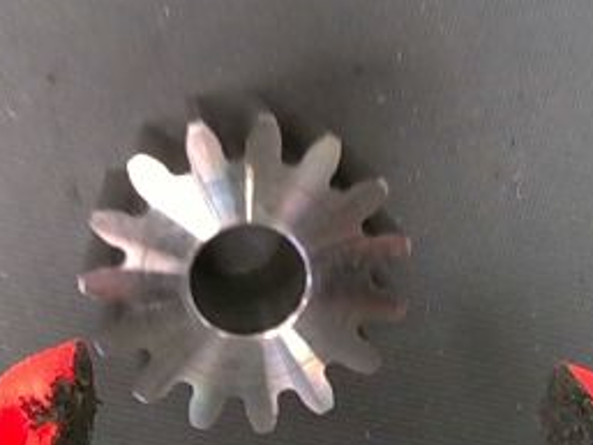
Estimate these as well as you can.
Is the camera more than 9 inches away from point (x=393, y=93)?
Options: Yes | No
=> No
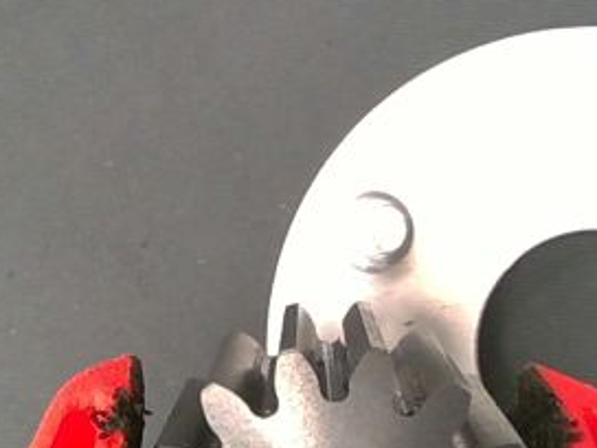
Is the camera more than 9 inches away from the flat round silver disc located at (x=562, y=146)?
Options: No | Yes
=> No
